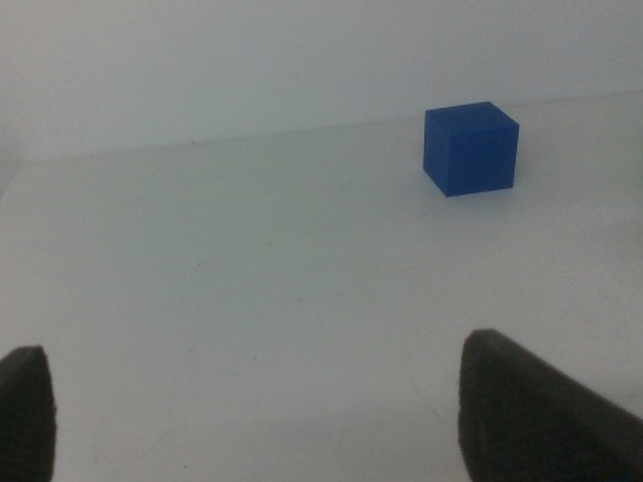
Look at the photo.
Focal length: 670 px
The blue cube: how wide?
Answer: 6.8 centimeters
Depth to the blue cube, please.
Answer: 48.1 centimeters
